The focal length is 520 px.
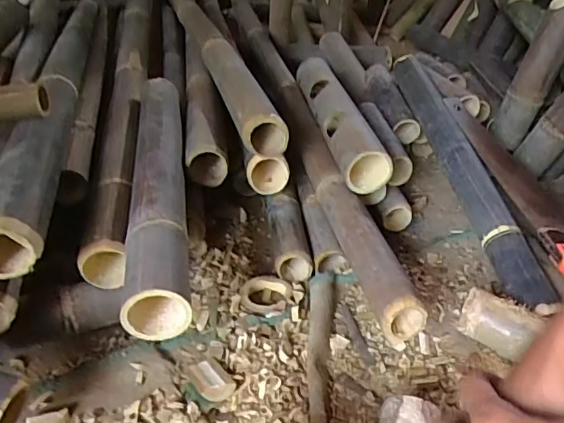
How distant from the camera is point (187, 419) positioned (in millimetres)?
576

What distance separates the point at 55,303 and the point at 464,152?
669 millimetres

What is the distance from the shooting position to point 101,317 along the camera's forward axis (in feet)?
2.198

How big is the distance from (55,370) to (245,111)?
443 mm

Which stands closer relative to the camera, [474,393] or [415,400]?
[474,393]

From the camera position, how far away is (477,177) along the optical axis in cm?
84.2

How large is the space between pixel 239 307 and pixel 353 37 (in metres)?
1.105

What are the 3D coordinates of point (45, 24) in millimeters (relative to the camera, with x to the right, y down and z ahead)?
(-611, -489, 1419)

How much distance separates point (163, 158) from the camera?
0.754 m

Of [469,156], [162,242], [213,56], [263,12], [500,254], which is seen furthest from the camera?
[263,12]

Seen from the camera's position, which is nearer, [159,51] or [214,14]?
[159,51]

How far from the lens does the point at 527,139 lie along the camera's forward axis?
99.8cm

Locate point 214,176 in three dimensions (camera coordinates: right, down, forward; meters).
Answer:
(-0.103, -0.055, 0.826)

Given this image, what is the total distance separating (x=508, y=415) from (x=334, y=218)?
470 millimetres

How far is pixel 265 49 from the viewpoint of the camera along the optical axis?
136.8 cm

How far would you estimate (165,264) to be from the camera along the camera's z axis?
1.882 feet

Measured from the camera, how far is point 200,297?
0.752 metres

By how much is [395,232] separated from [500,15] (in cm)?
84.3

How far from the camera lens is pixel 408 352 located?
66.7cm

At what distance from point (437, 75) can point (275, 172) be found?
496 millimetres

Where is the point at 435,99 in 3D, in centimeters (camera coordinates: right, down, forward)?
(30.4, -22.2, 99.7)

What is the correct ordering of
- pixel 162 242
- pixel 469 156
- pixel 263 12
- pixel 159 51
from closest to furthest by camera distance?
pixel 162 242
pixel 469 156
pixel 159 51
pixel 263 12

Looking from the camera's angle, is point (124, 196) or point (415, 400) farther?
point (124, 196)
